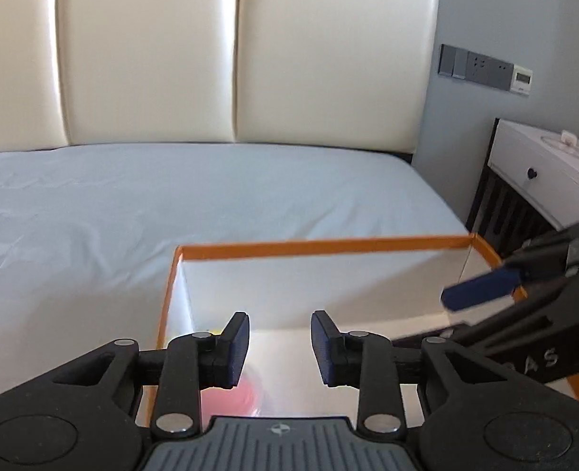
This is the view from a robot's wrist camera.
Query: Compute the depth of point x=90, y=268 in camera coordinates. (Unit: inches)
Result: 17.5in
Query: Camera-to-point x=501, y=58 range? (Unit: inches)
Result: 31.3in
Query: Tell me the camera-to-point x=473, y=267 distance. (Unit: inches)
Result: 12.9in
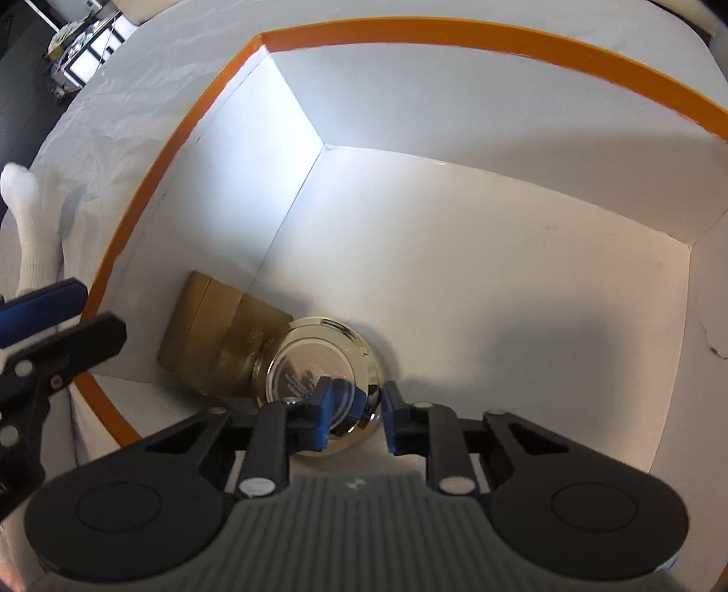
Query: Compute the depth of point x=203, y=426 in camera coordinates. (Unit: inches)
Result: 3.1in
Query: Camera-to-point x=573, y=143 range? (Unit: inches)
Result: 5.8in
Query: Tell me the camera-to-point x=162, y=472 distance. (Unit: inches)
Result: 2.2in
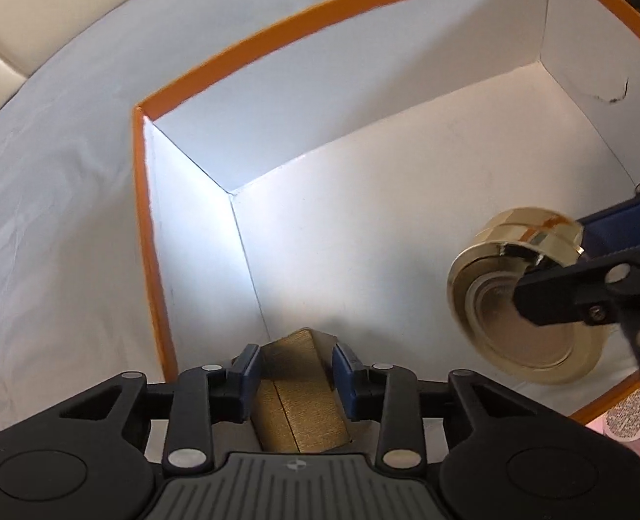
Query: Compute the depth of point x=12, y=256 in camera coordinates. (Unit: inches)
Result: 14.4in
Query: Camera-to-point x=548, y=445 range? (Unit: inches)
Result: 2.2in
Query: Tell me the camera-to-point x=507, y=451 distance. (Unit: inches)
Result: 2.3in
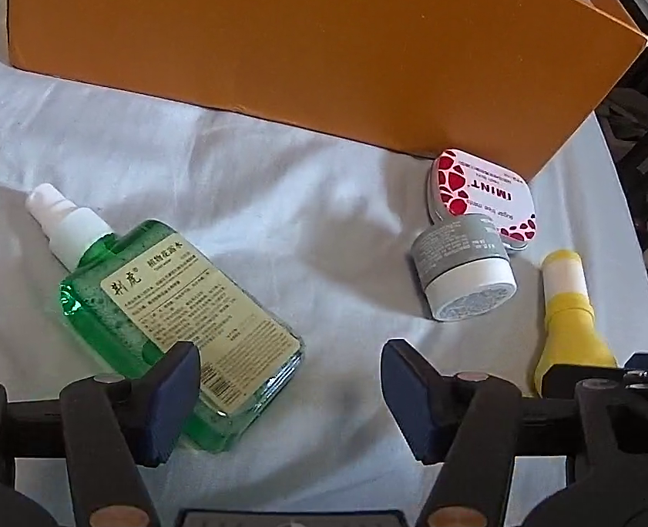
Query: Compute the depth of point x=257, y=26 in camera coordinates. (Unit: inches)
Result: 9.3in
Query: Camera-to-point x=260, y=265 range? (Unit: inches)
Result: 9.4in
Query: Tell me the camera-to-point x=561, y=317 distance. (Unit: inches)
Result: 10.1in
